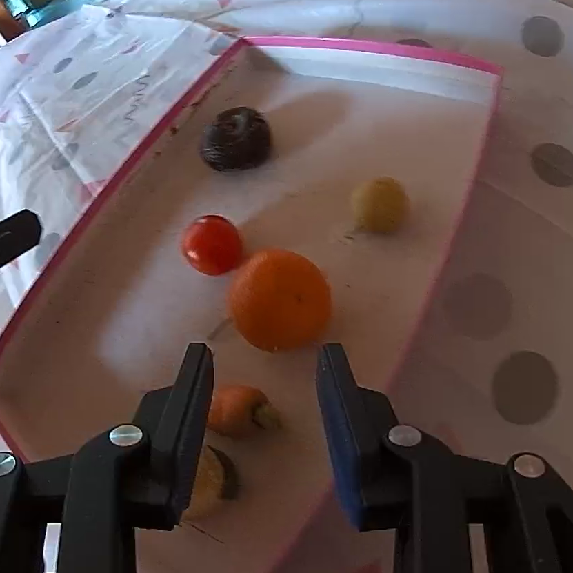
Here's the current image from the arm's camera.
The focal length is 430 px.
If the arm must approach the big orange at column 278, row 297 from the side without crossing over the small yellow fruit at column 378, row 204 in the image, should it come from the right or left? left
To check whether a tray fits between them, you run a ruler from the small yellow fruit at column 378, row 204 toward the big orange at column 278, row 297. Which way in the picture does it point, left or right? left
If you scatter-plot the objects' pixel coordinates on matplotlib's default y-up axes without inverting them, which of the dark fruit at column 236, row 141 or the big orange at column 278, row 297 is plotted higher? the big orange
A list sorted from nearest to farthest from the camera puts the dark fruit at column 236, row 141 before the big orange at column 278, row 297. Is that order correct or wrong? wrong
With y pointing up, when moving the mouse from the dark fruit at column 236, row 141 to the big orange at column 278, row 297, is the vertical offset positive or negative? negative
